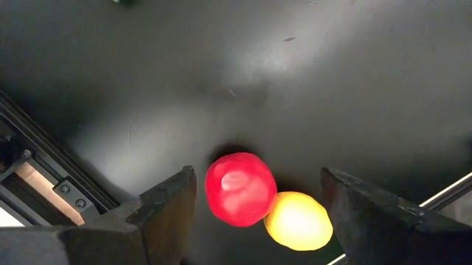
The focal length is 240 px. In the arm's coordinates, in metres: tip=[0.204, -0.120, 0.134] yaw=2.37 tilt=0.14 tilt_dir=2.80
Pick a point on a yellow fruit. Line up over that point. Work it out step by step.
Yellow fruit: pixel (299, 227)
Where the gripper would land: (230, 113)
Error right in the image ≈ 0.061 m
Error up in the image ≈ -0.106 m
Image right, in the arm's axes = (cos(yaw), sin(yaw)) = (cos(2.37), sin(2.37)) = (-0.717, 0.697)
Image up, in the arm's axes = (-sin(yaw), cos(yaw)) = (-0.697, -0.717)
Move = error right × image right + error up × image up = 0.061 × (-0.717, 0.697) + (-0.106) × (-0.697, -0.717) = (0.030, 0.119) m
New position = tip + move = (0.204, -0.120) + (0.030, 0.119) = (0.234, -0.001) m
Length of the move = √(0.030² + 0.119²) = 0.123 m
Lined up before the move (within 0.02 m)? 0.123 ≥ 0.02, so no
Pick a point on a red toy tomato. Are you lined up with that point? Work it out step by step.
Red toy tomato: pixel (240, 181)
Where the gripper would land: (230, 113)
Error right in the image ≈ 0.002 m
Error up in the image ≈ -0.050 m
Image right, in the arm's axes = (cos(yaw), sin(yaw)) = (cos(2.37), sin(2.37)) = (-0.717, 0.697)
Image up, in the arm's axes = (-sin(yaw), cos(yaw)) = (-0.697, -0.717)
Move = error right × image right + error up × image up = 0.002 × (-0.717, 0.697) + (-0.050) × (-0.697, -0.717) = (0.033, 0.037) m
New position = tip + move = (0.204, -0.120) + (0.033, 0.037) = (0.237, -0.083) m
Length of the move = √(0.033² + 0.037²) = 0.050 m
Lined up (within 0.02 m)? 0.050 ≥ 0.02, so no
